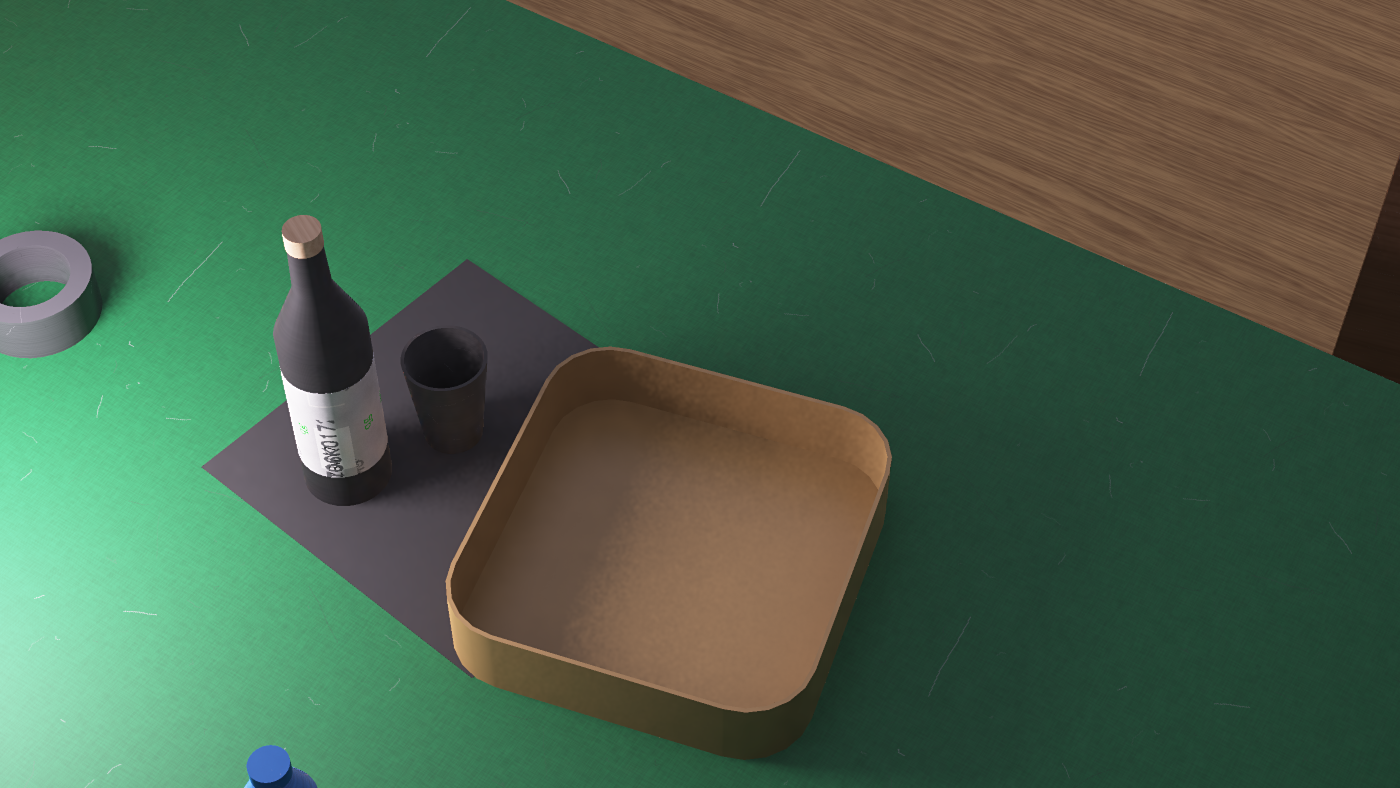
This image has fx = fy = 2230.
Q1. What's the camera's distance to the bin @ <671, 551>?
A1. Around 6.2 ft

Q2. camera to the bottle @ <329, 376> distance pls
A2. Around 5.8 ft

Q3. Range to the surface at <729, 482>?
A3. Around 6.3 ft

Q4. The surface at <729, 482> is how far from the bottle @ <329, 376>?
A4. Around 1.2 ft

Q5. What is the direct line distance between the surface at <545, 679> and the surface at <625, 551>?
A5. Around 0.5 ft

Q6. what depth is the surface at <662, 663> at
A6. Around 5.9 ft

